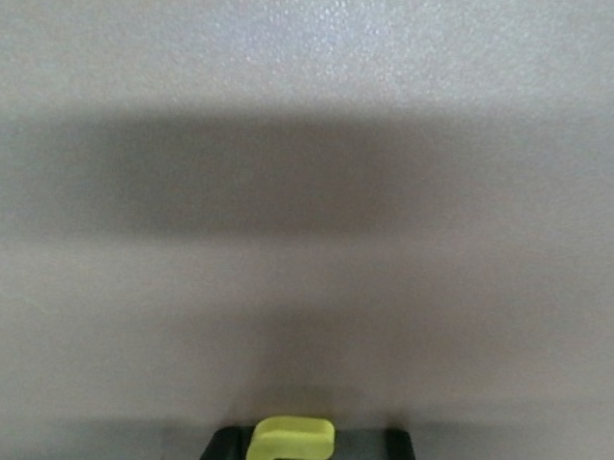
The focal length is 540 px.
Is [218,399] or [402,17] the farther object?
[218,399]

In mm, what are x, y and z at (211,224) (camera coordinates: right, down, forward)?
(-24, -1, 141)

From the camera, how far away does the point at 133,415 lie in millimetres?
156

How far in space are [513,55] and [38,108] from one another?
0.115 metres

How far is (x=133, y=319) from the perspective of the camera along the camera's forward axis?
0.489 ft

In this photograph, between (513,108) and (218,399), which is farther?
(218,399)

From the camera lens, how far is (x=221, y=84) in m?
0.133

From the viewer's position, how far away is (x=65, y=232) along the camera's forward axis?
0.476 ft

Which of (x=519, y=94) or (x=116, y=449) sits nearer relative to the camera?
(x=519, y=94)

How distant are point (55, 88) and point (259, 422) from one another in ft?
0.331

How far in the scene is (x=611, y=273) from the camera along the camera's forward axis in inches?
5.33

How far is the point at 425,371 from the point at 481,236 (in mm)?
40

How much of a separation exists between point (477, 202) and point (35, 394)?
0.134 m

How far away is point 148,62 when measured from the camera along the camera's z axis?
13.4cm

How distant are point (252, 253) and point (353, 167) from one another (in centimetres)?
3.4

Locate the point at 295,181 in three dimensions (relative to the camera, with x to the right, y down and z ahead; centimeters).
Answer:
(-0.3, -1.2, 13.7)

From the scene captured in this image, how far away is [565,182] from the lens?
0.131m

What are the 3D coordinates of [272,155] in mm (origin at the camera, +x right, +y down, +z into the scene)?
(-8, -18, 136)

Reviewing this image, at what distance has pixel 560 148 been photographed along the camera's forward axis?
5.10 inches

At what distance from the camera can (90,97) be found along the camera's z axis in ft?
0.448

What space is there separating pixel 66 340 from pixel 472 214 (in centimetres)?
11.4
